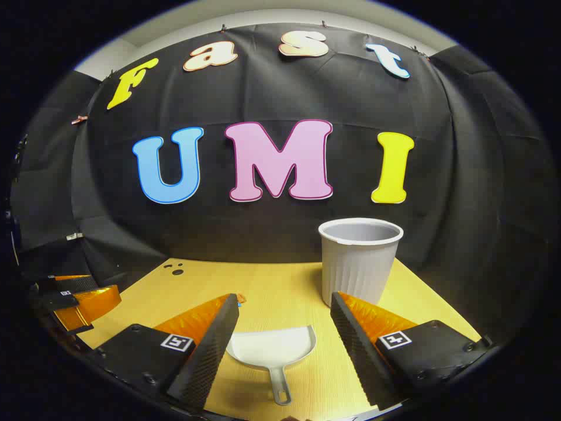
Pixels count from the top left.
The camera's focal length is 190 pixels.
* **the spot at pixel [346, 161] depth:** 58cm
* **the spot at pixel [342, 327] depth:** 10cm
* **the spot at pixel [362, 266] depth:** 36cm
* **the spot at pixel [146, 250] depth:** 70cm
